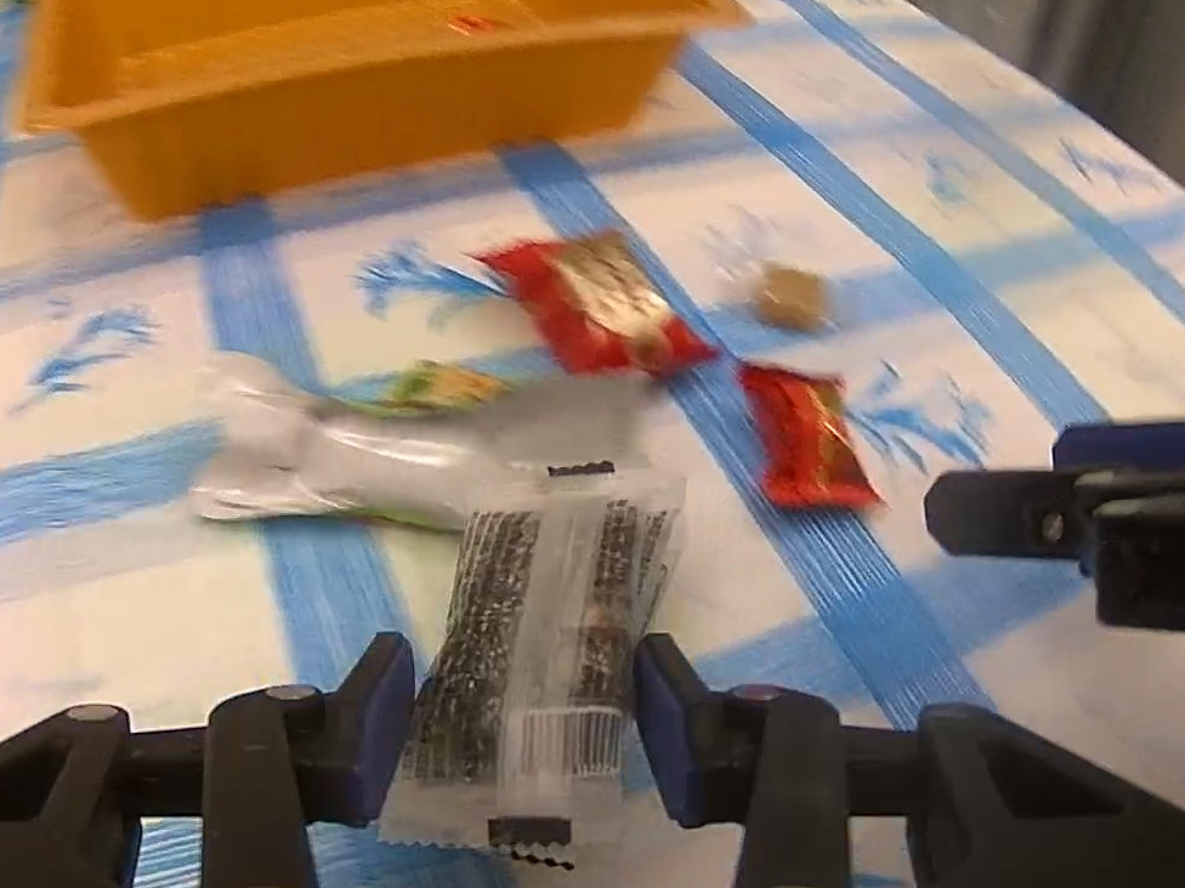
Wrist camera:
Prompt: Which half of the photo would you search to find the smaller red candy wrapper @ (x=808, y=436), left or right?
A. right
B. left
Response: A

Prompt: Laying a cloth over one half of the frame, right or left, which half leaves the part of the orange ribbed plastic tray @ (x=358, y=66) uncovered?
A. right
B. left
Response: A

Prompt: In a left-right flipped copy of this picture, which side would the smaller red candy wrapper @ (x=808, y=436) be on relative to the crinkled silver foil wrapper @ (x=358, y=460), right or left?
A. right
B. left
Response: B

